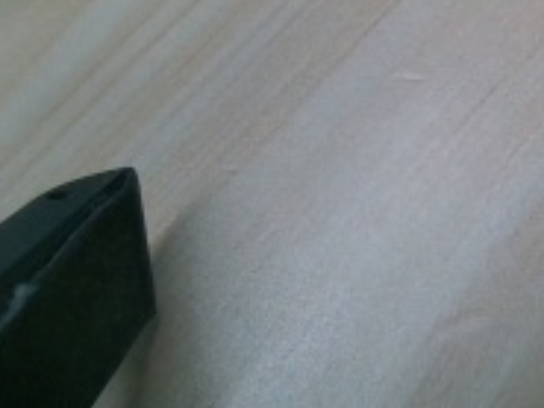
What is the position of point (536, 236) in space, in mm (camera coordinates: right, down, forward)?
(42, 5, 97)

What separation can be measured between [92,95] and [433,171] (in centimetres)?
6.3

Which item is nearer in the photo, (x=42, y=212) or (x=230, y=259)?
(x=42, y=212)

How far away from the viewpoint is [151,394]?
0.326ft

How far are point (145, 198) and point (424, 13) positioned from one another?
6.1 centimetres

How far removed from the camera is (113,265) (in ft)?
0.266

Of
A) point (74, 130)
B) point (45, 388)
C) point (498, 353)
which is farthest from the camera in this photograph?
point (74, 130)

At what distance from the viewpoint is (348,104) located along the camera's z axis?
0.367 ft

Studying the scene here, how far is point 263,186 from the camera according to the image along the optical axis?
10.9cm

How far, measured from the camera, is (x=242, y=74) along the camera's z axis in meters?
0.118

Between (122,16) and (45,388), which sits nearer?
(45,388)

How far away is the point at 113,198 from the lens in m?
0.081

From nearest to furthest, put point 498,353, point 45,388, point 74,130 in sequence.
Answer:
point 45,388 < point 498,353 < point 74,130

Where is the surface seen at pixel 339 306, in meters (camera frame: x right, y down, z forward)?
(0.011, 0.016, 0.099)

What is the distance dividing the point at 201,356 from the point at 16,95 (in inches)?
2.36

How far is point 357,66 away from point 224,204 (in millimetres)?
34

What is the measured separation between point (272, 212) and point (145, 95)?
1.31 inches

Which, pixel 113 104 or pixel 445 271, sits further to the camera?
pixel 113 104

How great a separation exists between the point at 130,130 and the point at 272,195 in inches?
1.12

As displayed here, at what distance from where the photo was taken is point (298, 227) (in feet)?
0.344

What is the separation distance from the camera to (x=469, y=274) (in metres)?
0.097

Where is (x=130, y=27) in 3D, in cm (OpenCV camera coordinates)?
(-2.6, -3.4, 12.6)

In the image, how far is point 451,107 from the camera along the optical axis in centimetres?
10.8
